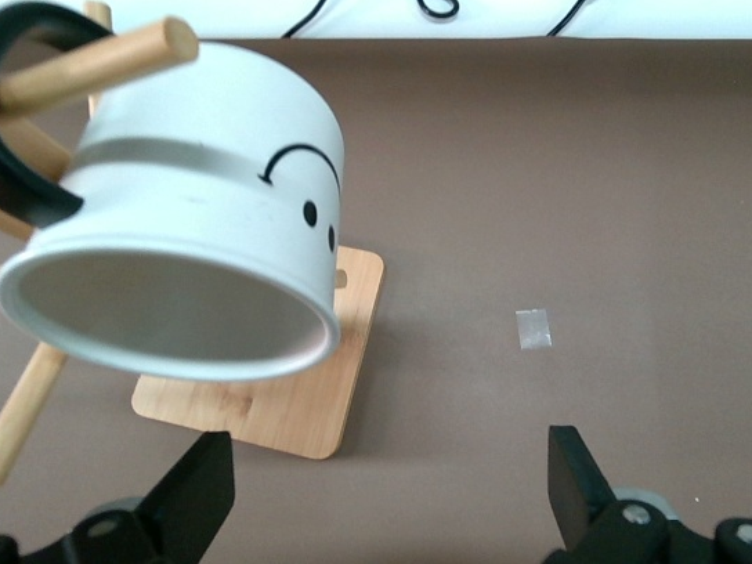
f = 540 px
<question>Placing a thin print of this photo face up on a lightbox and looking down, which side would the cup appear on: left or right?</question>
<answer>Left</answer>
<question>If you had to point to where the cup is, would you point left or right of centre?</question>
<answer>Left</answer>
